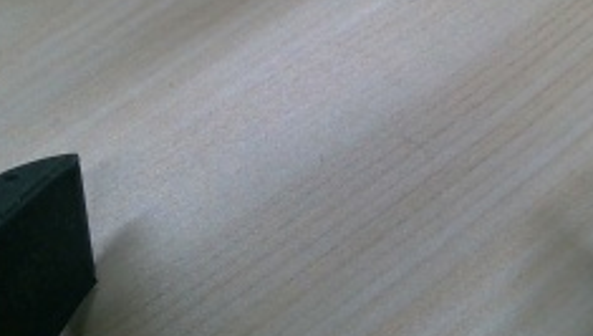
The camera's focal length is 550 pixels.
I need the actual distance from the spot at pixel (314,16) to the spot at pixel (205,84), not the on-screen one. They're about 3.0 cm apart.
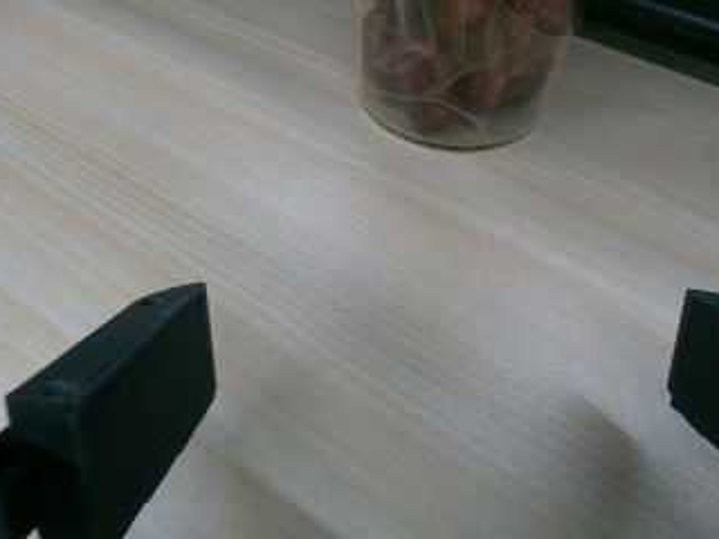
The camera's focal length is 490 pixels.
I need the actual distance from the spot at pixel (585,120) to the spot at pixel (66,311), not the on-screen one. They're about 15.9 cm apart.
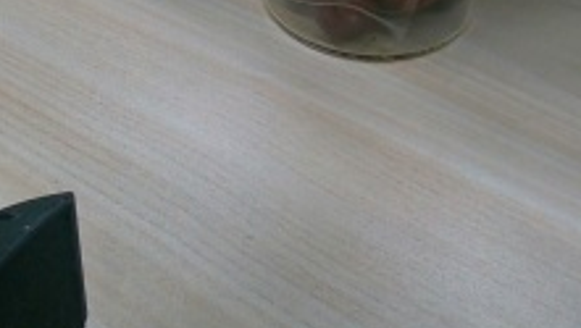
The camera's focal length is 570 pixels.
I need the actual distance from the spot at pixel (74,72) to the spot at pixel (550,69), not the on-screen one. They're about 12.9 cm apart.
